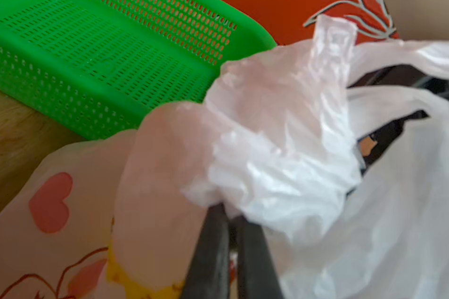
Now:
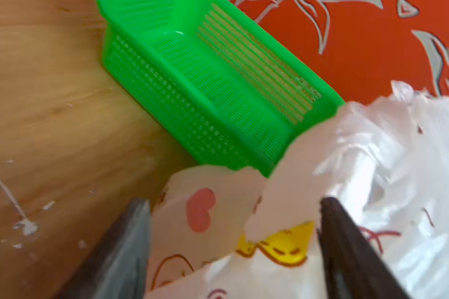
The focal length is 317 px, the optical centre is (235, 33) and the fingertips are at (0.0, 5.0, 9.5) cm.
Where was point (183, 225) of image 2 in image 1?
[29, 231]
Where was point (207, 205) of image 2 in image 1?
[61, 194]
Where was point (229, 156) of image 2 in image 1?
[121, 127]
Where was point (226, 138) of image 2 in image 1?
[112, 108]
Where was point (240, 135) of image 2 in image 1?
[125, 102]
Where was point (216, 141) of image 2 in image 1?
[101, 113]
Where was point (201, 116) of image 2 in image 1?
[74, 90]
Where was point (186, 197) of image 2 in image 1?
[30, 193]
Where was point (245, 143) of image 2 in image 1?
[130, 110]
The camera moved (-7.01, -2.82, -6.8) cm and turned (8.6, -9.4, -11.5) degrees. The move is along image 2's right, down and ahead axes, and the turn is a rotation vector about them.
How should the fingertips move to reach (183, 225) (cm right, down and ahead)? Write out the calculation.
In image 1: (29, 231)
Lens distortion: small
Corrected for the turn = (29, 231) rotated by (-8.6, 9.4, 11.5) degrees = (42, 237)
Parallax in x = 42 − 183 = -141 px
Pixels from centre = 42 − 235 = -193 px
Depth = (focal length × move right − pixels from centre × move ahead) / parallax = (317 × (-7.01) − (-193) × (-6.8)) / (-141) = (-2222.17 − 1312.4) / (-141) = -3534.57 / (-141) = 25.1 cm
Right of the camera ≈ -4.1 cm
Down from the camera ≈ 14.3 cm
From the fingertips = (right, down, depth) − fingertips = (-4.1, 14.3, 25.1) − (0.0, 5.0, 9.5) = (-4.1, 9.3, 15.6) cm
Would the fingertips close on that exact spot? no
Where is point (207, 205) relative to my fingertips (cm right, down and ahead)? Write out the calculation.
In image 1: (61, 194)
Lens distortion: small
Corrected for the turn = (61, 194) rotated by (-8.6, 9.4, 11.5) degrees = (80, 208)
Parallax in x = 80 − 207 = -127 px
Pixels from centre = 80 − 235 = -155 px
Depth = (focal length × move right − pixels from centre × move ahead) / parallax = (317 × (-7.01) − (-155) × (-6.8)) / (-127) = (-2222.17 − 1054) / (-127) = -3276.17 / (-127) = 25.8 cm
Right of the camera ≈ -2.3 cm
Down from the camera ≈ 13.2 cm
From the fingertips = (right, down, depth) − fingertips = (-2.3, 13.2, 25.8) − (0.0, 5.0, 9.5) = (-2.3, 8.2, 16.3) cm
Would the fingertips close on that exact spot? no
